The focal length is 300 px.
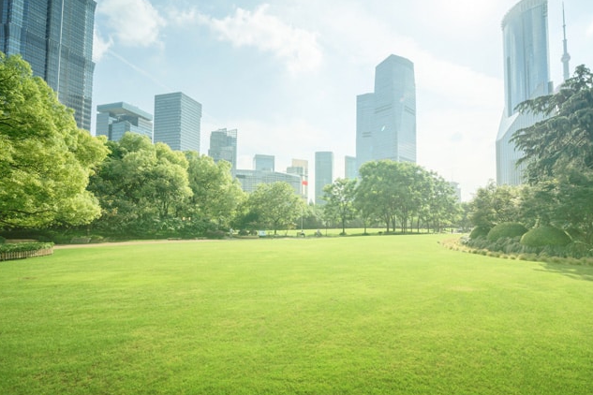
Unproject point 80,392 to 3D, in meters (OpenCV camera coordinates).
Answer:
(-2.33, 2.17, 3.53)

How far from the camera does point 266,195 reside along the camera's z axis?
50.0m

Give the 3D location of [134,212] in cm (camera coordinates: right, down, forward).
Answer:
(-1709, 186, 3553)

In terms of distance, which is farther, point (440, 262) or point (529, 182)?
point (529, 182)

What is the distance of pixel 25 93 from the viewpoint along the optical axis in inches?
684

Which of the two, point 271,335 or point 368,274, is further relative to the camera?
point 368,274

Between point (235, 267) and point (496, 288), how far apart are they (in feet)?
30.3

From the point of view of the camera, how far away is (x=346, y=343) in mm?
4406

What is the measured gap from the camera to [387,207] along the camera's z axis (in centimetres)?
4994

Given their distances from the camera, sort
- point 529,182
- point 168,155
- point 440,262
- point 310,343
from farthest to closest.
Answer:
point 168,155
point 529,182
point 440,262
point 310,343

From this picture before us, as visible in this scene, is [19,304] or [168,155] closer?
[19,304]

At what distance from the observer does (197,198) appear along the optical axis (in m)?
44.8

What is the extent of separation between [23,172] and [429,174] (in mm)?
52170

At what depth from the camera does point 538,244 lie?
1421cm

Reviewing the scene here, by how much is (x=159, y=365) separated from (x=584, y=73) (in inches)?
1000

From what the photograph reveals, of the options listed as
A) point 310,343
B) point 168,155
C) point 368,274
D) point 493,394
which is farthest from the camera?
point 168,155

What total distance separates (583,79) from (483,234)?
12108mm

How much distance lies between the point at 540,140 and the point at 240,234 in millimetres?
35854

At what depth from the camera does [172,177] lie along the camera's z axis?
126 feet

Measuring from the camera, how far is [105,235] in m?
34.4

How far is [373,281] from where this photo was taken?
890cm

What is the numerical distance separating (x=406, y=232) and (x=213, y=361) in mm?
52547

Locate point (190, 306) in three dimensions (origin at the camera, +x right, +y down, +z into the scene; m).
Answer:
(-2.21, 2.41, 6.79)
